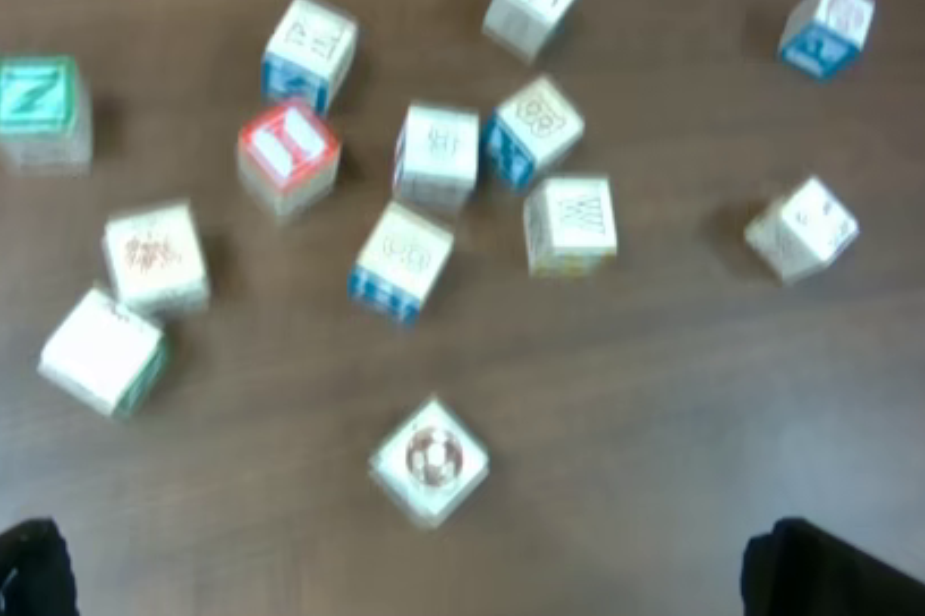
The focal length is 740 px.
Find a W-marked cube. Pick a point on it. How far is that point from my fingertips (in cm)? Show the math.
Where the fingertips would meet: at (413, 558), depth ≈ 9.5 cm
W-marked cube: at (406, 250), depth ≈ 28.5 cm
Ahead = object depth - fingertip depth = 28.5 - 9.5 = 19.0 cm
Right of the fingertips ≈ -0.4 cm
Down from the fingertips ≈ -5.2 cm
Distance = √(ahead² + right² + down²) = √(19.0² + (-0.4)² + (-5.2)²) = 19.7 cm
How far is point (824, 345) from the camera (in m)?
0.34
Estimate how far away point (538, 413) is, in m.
0.31
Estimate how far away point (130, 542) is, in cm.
26.4
